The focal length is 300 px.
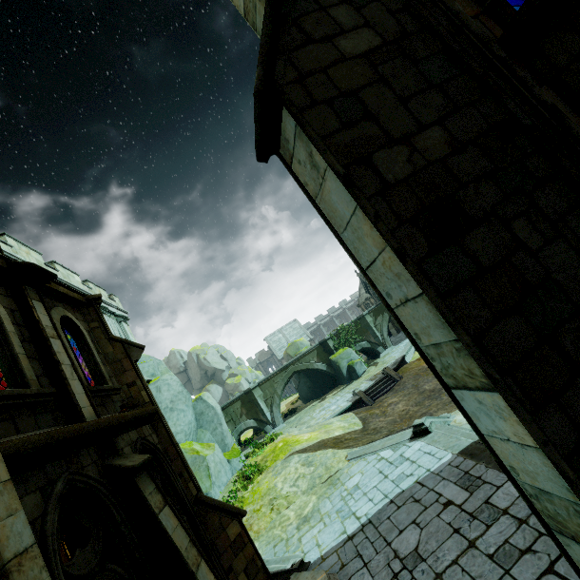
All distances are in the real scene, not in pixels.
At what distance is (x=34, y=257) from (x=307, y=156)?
18.4m

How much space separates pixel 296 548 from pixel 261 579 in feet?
8.13

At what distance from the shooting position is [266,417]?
99.0 ft

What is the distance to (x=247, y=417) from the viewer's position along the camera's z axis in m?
30.3

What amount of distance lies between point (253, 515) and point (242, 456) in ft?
23.1

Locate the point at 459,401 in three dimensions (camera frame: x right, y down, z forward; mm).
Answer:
(1997, 1313, 3528)

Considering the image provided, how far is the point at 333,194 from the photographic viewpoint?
143 inches

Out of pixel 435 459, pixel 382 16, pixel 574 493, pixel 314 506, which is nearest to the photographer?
pixel 574 493

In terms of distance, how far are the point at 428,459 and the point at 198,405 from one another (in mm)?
15616

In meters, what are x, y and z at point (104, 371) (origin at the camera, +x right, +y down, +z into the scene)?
(-4.47, 1.96, 7.39)

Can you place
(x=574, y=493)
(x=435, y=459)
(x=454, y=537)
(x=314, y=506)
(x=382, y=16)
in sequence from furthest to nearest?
1. (x=314, y=506)
2. (x=435, y=459)
3. (x=454, y=537)
4. (x=382, y=16)
5. (x=574, y=493)

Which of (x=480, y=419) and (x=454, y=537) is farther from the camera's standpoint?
(x=454, y=537)

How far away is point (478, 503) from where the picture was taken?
6.71 meters

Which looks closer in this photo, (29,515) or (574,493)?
(574,493)

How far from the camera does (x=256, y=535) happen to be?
463 inches

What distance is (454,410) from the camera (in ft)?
44.6

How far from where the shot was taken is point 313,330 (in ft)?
232

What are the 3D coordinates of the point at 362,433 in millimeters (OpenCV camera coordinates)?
(4123, 8071, 17018)

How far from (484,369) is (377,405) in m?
19.6

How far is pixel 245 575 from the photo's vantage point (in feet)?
23.6

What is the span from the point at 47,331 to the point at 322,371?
28662mm

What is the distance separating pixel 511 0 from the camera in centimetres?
548

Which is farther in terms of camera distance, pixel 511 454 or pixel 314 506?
pixel 314 506
